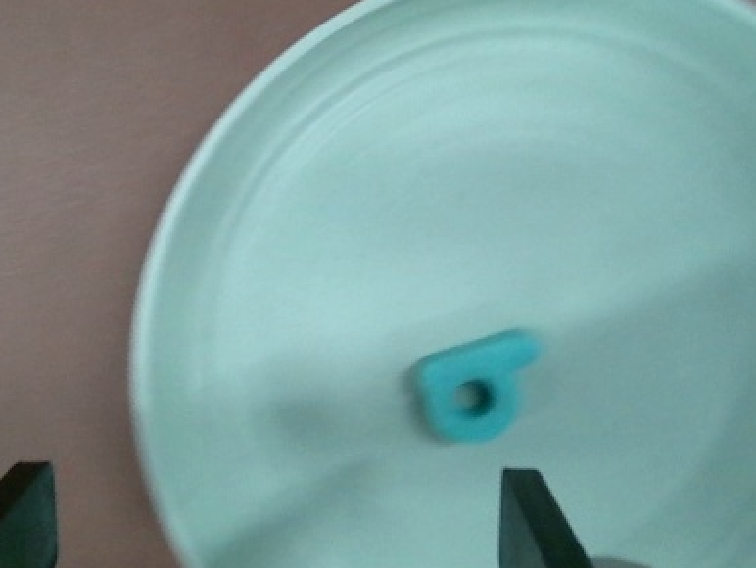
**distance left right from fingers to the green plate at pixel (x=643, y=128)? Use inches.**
right 3.7in

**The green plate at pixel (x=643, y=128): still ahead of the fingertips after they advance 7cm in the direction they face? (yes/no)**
no

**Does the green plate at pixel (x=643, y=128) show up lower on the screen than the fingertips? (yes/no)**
no

